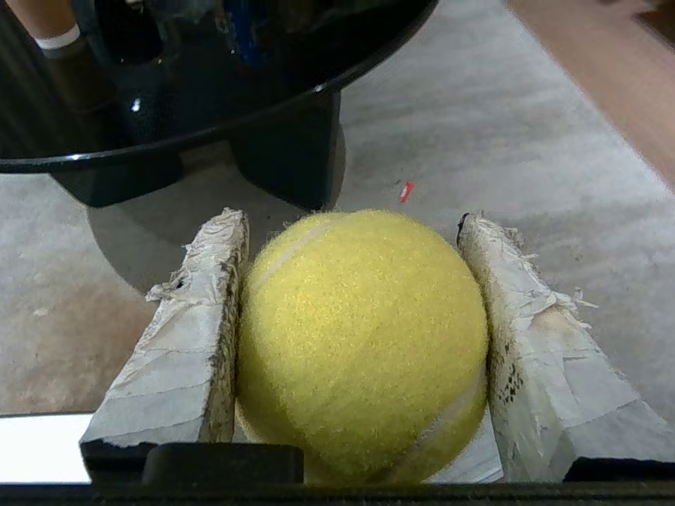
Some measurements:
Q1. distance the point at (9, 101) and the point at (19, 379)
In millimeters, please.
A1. 507mm

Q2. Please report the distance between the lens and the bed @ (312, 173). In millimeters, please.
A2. bed not visible

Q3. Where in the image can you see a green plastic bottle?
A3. no green plastic bottle visible

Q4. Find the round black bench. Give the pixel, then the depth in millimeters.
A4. (159, 150), 449mm

